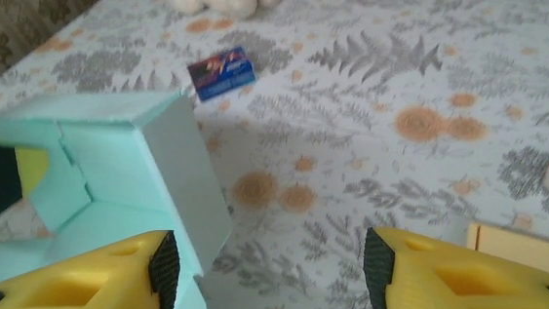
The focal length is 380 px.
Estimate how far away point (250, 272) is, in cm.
30.2
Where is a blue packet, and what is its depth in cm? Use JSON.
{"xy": [226, 71], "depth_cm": 45.1}
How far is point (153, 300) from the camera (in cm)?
7.5
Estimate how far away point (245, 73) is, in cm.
45.5
